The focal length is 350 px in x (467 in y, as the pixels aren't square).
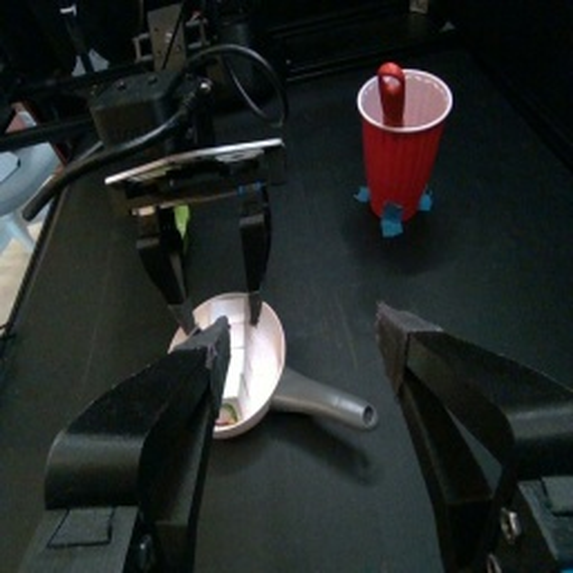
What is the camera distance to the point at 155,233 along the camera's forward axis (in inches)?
10.90

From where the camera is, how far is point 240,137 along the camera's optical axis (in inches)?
22.59

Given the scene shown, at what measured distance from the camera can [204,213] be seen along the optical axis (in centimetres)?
52.4

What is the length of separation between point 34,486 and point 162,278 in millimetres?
222

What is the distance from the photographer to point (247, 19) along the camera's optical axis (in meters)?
0.562

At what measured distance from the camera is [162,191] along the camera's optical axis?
0.256m

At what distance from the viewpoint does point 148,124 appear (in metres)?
0.218

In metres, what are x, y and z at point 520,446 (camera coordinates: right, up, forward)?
(0.040, -0.021, 0.060)

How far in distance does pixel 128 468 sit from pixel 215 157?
20.9 cm

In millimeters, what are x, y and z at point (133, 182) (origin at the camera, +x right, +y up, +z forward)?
(-113, 56, 254)

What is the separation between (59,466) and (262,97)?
618mm

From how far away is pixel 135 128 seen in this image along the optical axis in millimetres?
219

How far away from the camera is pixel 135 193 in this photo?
0.259 meters

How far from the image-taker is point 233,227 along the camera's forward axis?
504 millimetres

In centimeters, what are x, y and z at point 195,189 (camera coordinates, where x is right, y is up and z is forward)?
(-6.7, 5.2, 25.3)
